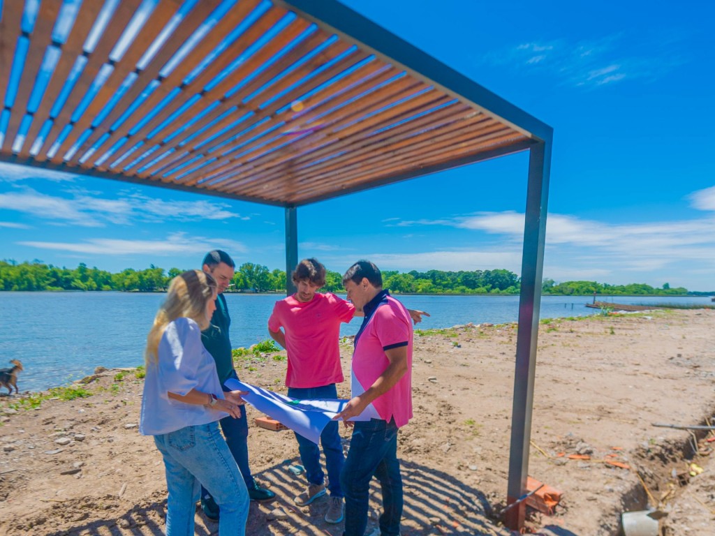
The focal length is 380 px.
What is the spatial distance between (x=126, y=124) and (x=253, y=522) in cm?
292

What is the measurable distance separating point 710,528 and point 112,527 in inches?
181

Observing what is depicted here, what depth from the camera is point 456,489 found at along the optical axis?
127 inches

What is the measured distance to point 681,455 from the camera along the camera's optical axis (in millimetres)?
4316

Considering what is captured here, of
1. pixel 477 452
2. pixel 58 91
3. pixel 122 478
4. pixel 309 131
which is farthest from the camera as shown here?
pixel 477 452

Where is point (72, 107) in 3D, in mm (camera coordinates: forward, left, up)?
(2273, 1723, 974)

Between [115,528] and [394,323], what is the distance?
2.50 meters

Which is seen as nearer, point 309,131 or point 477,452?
point 309,131

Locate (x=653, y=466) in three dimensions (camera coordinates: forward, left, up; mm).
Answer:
(3979, -3133, -2105)

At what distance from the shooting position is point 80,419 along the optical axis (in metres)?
4.57

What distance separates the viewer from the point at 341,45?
173 cm

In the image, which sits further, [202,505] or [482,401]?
[482,401]

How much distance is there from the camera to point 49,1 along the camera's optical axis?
57.8 inches

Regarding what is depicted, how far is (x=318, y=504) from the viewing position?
2914 millimetres

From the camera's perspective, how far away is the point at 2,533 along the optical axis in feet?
8.15

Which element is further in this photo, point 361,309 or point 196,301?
point 361,309

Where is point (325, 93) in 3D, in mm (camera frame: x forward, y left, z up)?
(2158, 183, 1005)

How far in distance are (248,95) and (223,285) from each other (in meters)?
1.25

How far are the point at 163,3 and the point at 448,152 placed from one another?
2143 mm

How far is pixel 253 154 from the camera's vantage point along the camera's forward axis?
312cm

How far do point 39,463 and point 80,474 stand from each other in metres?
0.52

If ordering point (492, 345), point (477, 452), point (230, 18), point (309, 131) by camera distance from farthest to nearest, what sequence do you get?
point (492, 345) → point (477, 452) → point (309, 131) → point (230, 18)

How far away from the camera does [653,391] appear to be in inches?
256
